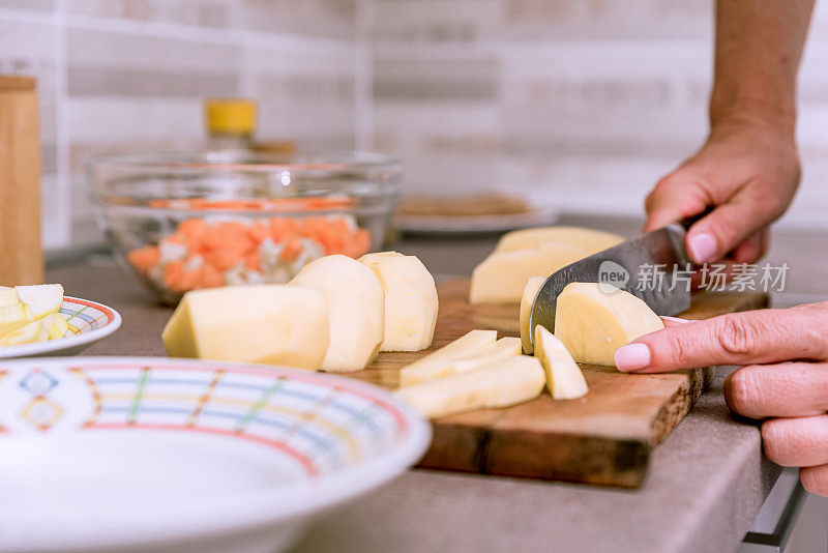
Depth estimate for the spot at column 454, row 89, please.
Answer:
212.9cm
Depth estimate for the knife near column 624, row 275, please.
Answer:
105.9cm
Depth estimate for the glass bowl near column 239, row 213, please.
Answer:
115.6cm
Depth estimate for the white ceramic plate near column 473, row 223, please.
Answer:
164.0cm
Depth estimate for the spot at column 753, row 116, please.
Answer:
134.5cm
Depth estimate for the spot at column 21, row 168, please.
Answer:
116.8cm
